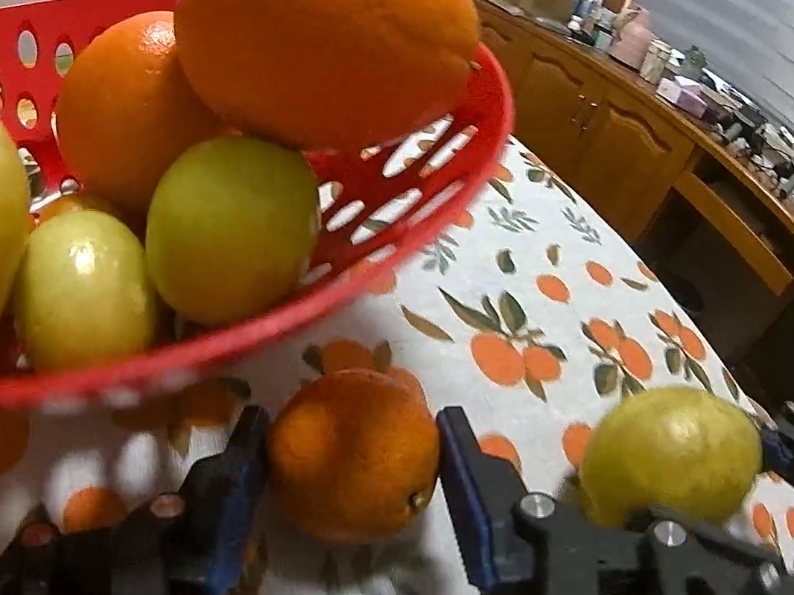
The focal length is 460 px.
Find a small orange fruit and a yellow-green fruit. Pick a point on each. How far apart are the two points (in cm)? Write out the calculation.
Small orange fruit: at (354, 442), depth ≈ 9.6 cm
Yellow-green fruit: at (681, 449), depth ≈ 10.3 cm
Offset across the image ≈ 9.5 cm
Depth offset = 10.3 - 9.6 = 0.7 cm
Distance = √(offset across the image² + depth offset²) = √(9.5² + 0.7²) = 9.5 cm
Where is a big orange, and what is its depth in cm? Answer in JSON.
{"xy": [322, 29], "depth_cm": 9.2}
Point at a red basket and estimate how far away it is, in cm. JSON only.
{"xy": [82, 16], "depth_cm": 16.8}
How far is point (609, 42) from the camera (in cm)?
136.5
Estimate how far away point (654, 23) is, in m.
1.29
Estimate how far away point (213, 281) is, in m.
0.11
